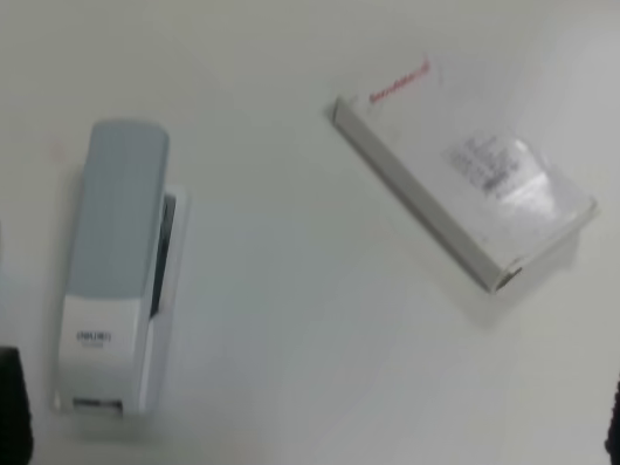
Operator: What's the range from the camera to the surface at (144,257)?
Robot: 34.3 centimetres
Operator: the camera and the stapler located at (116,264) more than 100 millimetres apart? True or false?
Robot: True
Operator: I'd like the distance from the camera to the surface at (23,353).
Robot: 37.8 centimetres
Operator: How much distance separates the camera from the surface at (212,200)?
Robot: 43.4 centimetres
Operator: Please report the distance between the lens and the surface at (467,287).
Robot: 41.7 centimetres
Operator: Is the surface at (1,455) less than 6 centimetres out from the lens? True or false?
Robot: False
